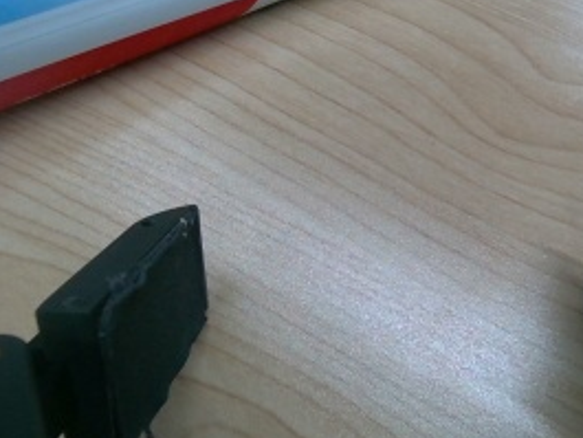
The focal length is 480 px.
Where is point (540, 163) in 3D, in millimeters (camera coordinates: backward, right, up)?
(-111, 62, 14)

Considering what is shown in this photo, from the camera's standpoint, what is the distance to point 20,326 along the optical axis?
0.110m

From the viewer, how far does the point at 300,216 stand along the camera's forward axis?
0.113 m

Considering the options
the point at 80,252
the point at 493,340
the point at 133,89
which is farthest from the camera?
the point at 133,89

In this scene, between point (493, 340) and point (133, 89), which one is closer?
point (493, 340)

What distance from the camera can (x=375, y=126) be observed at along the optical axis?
12.2 cm

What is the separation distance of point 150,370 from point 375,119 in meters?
0.081

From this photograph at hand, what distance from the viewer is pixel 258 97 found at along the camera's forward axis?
0.429ft

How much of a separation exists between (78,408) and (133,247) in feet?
0.075

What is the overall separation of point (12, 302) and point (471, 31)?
0.136 metres

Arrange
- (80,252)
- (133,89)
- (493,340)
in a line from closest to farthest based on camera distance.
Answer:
1. (493,340)
2. (80,252)
3. (133,89)

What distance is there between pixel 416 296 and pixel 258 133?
5.8cm

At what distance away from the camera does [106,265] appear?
72mm

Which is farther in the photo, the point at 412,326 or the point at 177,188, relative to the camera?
the point at 177,188

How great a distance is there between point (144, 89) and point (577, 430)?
0.132 meters

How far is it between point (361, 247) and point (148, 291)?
51 millimetres

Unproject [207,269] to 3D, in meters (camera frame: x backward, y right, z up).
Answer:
(-0.110, -0.018, -0.011)

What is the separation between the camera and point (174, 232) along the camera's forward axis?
0.082 meters

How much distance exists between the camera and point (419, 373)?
94 mm

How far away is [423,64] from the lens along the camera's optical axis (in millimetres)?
129

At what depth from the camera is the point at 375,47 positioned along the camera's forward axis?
134 millimetres

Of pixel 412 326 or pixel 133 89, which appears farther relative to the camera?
pixel 133 89

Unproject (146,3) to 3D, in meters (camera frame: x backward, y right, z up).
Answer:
(-0.124, -0.036, 0.054)
